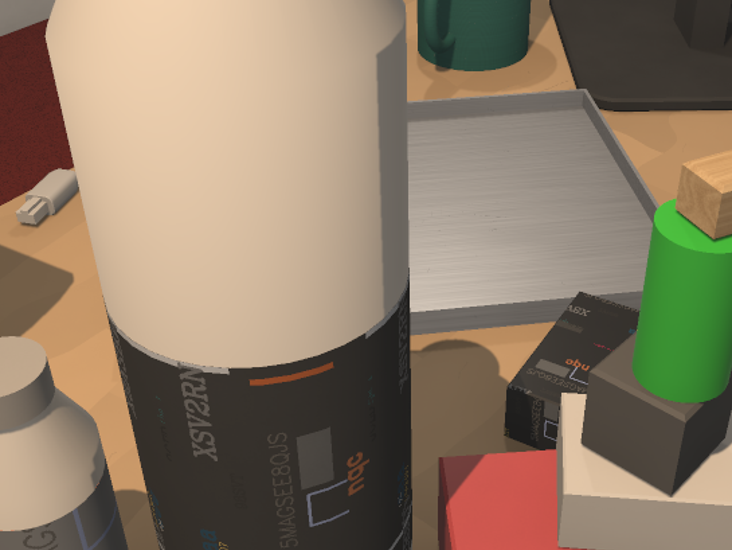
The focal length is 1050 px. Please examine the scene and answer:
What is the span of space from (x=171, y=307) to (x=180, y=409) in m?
0.036

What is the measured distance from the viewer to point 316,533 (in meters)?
0.312

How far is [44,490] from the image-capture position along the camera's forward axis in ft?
1.103

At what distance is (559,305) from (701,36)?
0.342 m

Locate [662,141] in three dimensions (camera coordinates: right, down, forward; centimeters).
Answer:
(19.4, -8.7, 67.6)

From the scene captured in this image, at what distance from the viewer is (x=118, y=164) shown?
0.800ft

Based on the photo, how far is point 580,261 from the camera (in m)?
0.565

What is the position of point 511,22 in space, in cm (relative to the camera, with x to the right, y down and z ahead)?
(10.5, -18.3, 75.5)

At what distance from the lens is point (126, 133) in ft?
0.777

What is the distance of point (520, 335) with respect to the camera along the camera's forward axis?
52.1 centimetres

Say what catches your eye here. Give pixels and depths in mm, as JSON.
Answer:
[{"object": "bottle", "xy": [31, 476], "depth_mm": 334}, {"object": "mug", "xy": [474, 4], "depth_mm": 740}, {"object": "block", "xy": [648, 511], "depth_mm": 337}, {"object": "cylinder", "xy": [692, 307], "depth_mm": 297}]

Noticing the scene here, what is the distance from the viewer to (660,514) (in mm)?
337

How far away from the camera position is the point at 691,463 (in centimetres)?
33.4

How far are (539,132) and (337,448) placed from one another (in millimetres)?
431

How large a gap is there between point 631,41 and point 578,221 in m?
0.248
